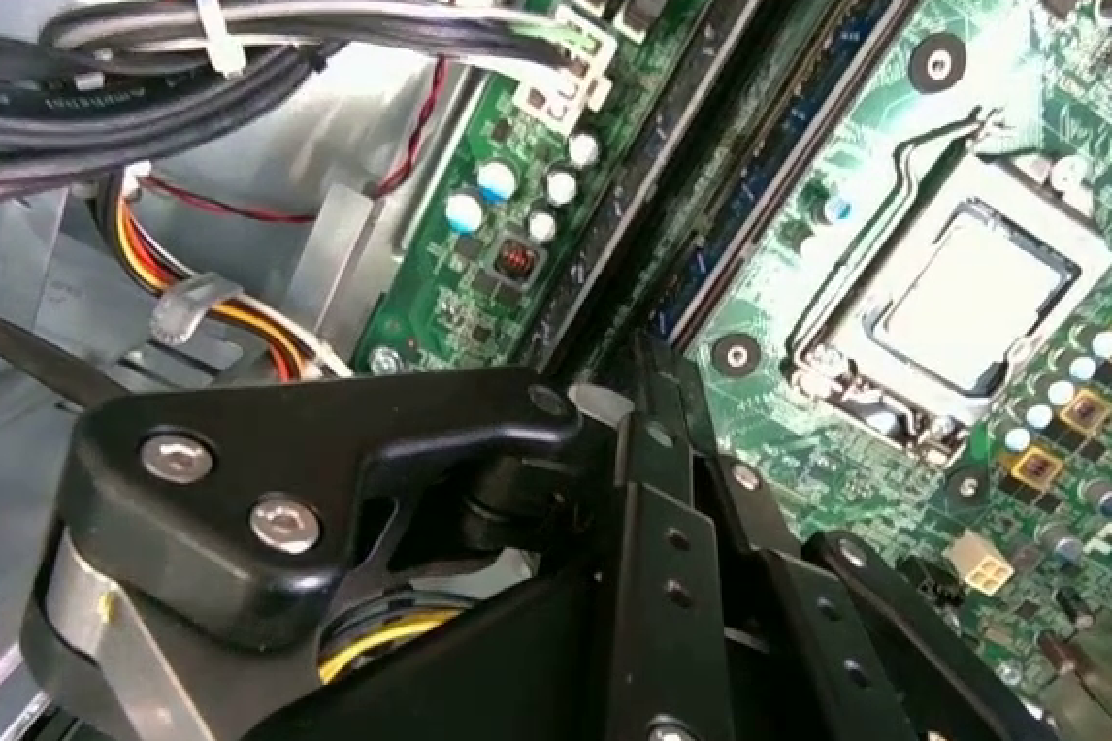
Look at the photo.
Operator: Looking at this photo, what's the depth of the green motherboard at <959, 348>? Measure in inches. Tell me briefly.
Robot: Close to 7.2 in.
Operator: the processor socket, width
Measure in inches. Tell me briefly.
Robot: 2.6 in, roughly.
Operator: Roughly how far is the green motherboard at <959, 348> from the processor socket at <990, 262> in the actual scene? Measure in inches. Tell me briefly.
Robot: Around 0.8 in.
